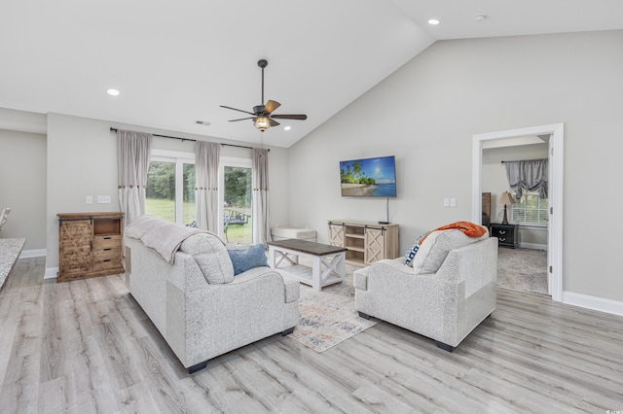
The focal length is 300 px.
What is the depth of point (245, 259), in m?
2.666
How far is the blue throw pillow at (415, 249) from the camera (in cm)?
286.5
